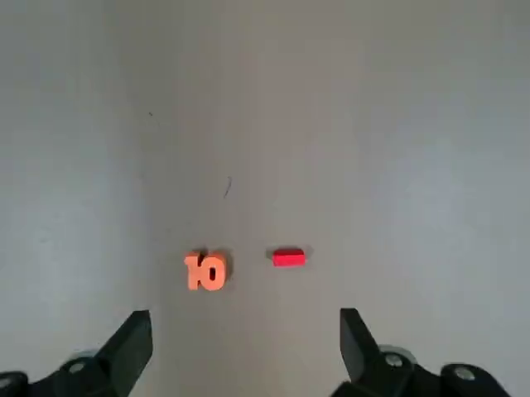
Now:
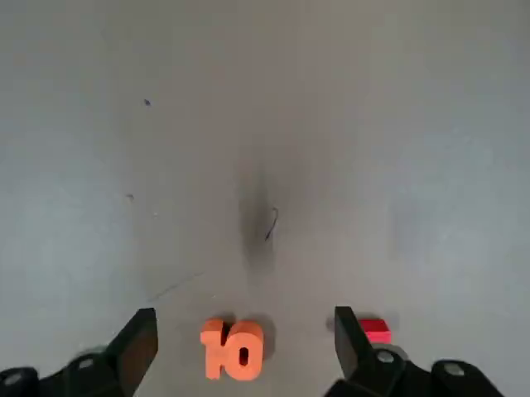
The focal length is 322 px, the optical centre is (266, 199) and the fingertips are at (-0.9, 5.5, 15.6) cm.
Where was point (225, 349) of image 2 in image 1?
[201, 268]
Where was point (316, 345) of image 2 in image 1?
[261, 268]
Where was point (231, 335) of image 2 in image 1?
[204, 259]
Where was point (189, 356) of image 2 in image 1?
[177, 277]
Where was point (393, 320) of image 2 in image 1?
[309, 251]
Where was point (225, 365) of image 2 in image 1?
[201, 280]
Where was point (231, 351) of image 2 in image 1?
[204, 270]
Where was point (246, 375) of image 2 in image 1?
[214, 287]
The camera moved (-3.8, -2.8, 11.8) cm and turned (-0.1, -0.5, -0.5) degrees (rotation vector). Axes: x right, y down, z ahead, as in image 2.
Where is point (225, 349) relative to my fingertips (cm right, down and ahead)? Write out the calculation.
In image 1: (201, 268)
Lens distortion: small
Corrected for the turn = (201, 268) rotated by (0.1, 0.5, 0.5) degrees = (203, 267)
Shift in y = 267 - 349 = -82 px
Pixels from centre = 267 - 199 = 68 px
Depth = (focal length * move down - pixels from centre * move ahead) / shift = (322 * (-2.8) - 68 * 11.8) / (-82) = (-901.6 - 802.4) / (-82) = -1704 / (-82) = 20.8 cm
Right of the camera = (x - centre x) * depth / focal length = (225 - 266) * 20.8 / 322 = -2.6 cm
Down from the camera = (y - centre y) * depth / focal length = (349 - 199) * 20.8 / 322 = 9.7 cm
From the fingertips = (right, down, depth) - fingertips = (-2.6, 9.7, 20.8) - (-0.9, 5.5, 15.6) = (-1.7, 4.2, 5.2) cm
Would the fingertips close on that exact spot? no
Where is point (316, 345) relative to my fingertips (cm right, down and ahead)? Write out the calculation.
In image 1: (261, 268)
Lens distortion: small
Corrected for the turn = (261, 268) rotated by (0.1, 0.5, 0.5) degrees = (263, 267)
Shift in y = 267 - 345 = -78 px
Pixels from centre = 267 - 199 = 68 px
Depth = (focal length * move down - pixels from centre * move ahead) / shift = (322 * (-2.8) - 68 * 11.8) / (-78) = (-901.6 - 802.4) / (-78) = -1704 / (-78) = 21.8 cm
Right of the camera = (x - centre x) * depth / focal length = (316 - 266) * 21.8 / 322 = 3.4 cm
Down from the camera = (y - centre y) * depth / focal length = (345 - 199) * 21.8 / 322 = 9.9 cm
From the fingertips = (right, down, depth) - fingertips = (3.4, 9.9, 21.8) - (-0.9, 5.5, 15.6) = (4.3, 4.4, 6.2) cm
Would the fingertips close on that exact spot? no
